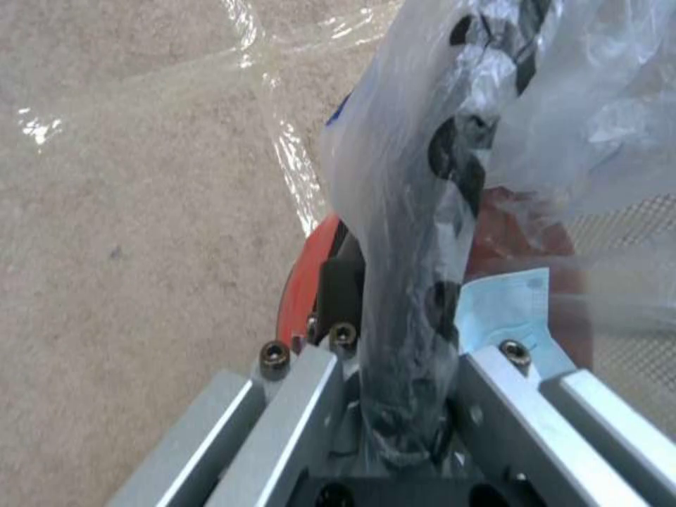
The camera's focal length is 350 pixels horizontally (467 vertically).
Prompt: Report the depth value at point (77, 462).
Response: 338 mm

Prompt: How far would I have to move to get from point (82, 369) to point (112, 303) in a straight line?
Response: 56 mm

Prompt: Say how far point (321, 31) is from point (267, 229).
Response: 260 mm

Prompt: Give me the depth of point (321, 31).
Response: 532 mm

Prompt: i need the depth for point (82, 369)
Response: 351 mm

Prompt: Give me the range from the camera to point (97, 85).
Response: 403 mm

Prompt: Need depth of point (125, 174) from the camera.
Response: 396 mm

